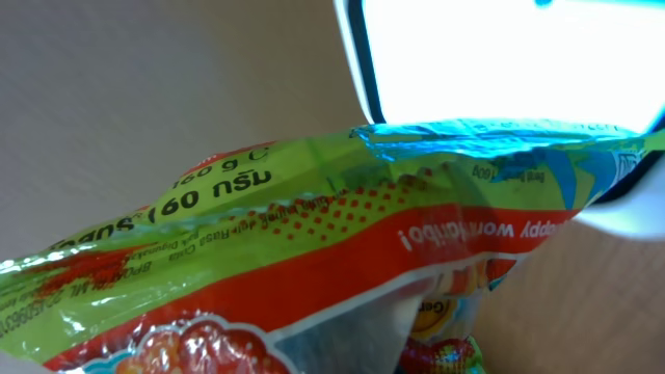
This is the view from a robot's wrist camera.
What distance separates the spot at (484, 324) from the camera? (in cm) Approximately 55.7 centimetres.
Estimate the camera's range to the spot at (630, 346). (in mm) The camera is 252 millimetres from the spot at (630, 346).
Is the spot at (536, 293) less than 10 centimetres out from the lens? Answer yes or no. No
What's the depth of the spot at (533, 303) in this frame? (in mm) Around 347 millimetres.
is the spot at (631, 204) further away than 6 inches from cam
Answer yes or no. No
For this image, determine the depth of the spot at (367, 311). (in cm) Looks like 6.1 centimetres.
